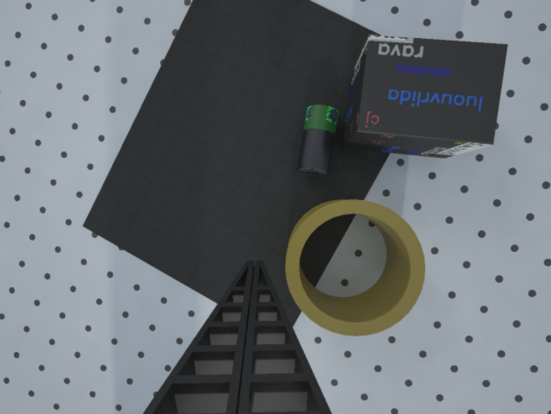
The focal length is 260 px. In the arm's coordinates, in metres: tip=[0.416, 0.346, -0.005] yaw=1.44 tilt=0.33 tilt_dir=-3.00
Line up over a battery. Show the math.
Battery: pixel (318, 139)
Where the gripper would land: (269, 244)
Error right in the image ≈ 0.041 m
Error up in the image ≈ 0.086 m
Image right, in the arm's axes = (cos(yaw), sin(yaw)) = (cos(1.44), sin(1.44)) = (0.130, 0.991)
Image up, in the arm's axes = (-sin(yaw), cos(yaw)) = (-0.991, 0.130)
Move = error right × image right + error up × image up = 0.041 × (0.130, 0.991) + 0.086 × (-0.991, 0.130) = (-0.080, 0.052) m
Goal = tip + move = (0.416, 0.346) + (-0.080, 0.052) = (0.336, 0.398) m
Length of the move = √((-0.080)² + 0.052²) = 0.095 m
Lined up to begin with (within 0.02 m)? 0.095 ≥ 0.02, so no
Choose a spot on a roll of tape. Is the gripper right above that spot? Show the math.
Roll of tape: pixel (377, 298)
Where the gripper would land: (269, 244)
Error right in the image ≈ 0.087 m
Error up in the image ≈ -0.038 m
Image right, in the arm's axes = (cos(yaw), sin(yaw)) = (cos(1.44), sin(1.44)) = (0.130, 0.991)
Image up, in the arm's axes = (-sin(yaw), cos(yaw)) = (-0.991, 0.130)
Move = error right × image right + error up × image up = 0.087 × (0.130, 0.991) + (-0.038) × (-0.991, 0.130) = (0.049, 0.081) m
Goal = tip + move = (0.416, 0.346) + (0.049, 0.081) = (0.465, 0.427) m
Length of the move = √(0.049² + 0.081²) = 0.095 m
Lined up (within 0.02 m)? 0.095 ≥ 0.02, so no
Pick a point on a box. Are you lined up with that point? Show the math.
Box: pixel (424, 96)
Where the gripper would land: (269, 244)
Error right in the image ≈ 0.106 m
Error up in the image ≈ 0.105 m
Image right, in the arm's axes = (cos(yaw), sin(yaw)) = (cos(1.44), sin(1.44)) = (0.130, 0.991)
Image up, in the arm's axes = (-sin(yaw), cos(yaw)) = (-0.991, 0.130)
Move = error right × image right + error up × image up = 0.106 × (0.130, 0.991) + 0.105 × (-0.991, 0.130) = (-0.090, 0.119) m
Goal = tip + move = (0.416, 0.346) + (-0.090, 0.119) = (0.326, 0.465) m
Length of the move = √((-0.090)² + 0.119²) = 0.149 m
Lined up (within 0.02 m)? 0.149 ≥ 0.02, so no
